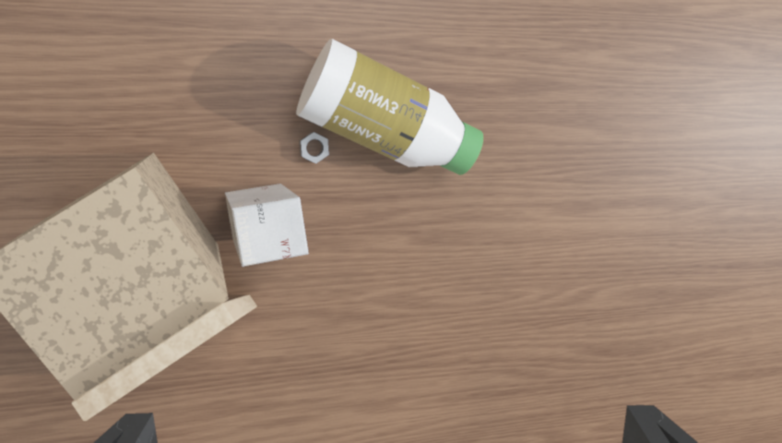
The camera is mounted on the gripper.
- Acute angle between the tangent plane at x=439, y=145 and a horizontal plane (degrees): 32
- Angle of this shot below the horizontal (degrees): 72
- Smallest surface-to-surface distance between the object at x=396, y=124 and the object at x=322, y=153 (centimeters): 0.8
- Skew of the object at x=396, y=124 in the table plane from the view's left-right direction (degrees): 25
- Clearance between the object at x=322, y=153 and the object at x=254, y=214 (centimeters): 2.0
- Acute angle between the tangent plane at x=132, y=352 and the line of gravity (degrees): 90
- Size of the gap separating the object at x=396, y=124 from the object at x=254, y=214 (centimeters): 4.0
